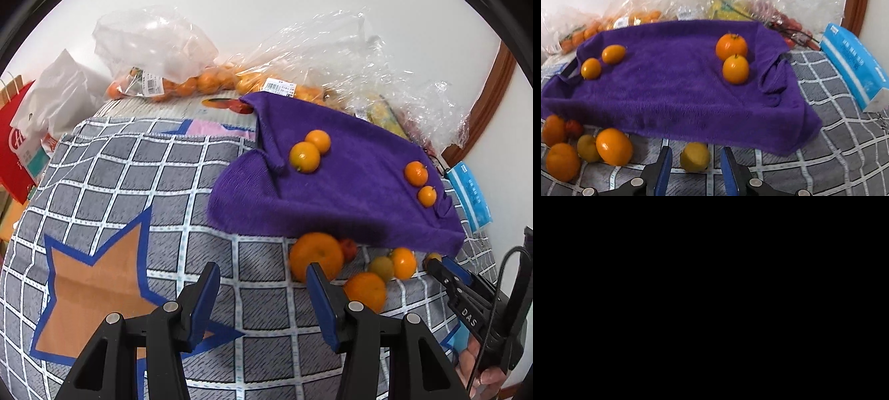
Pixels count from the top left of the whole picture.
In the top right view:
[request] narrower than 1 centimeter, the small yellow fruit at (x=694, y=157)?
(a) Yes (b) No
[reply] (b) No
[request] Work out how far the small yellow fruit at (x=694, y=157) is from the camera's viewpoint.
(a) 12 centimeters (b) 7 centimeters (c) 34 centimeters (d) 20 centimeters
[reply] (a) 12 centimeters
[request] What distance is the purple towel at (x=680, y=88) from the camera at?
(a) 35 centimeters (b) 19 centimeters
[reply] (b) 19 centimeters
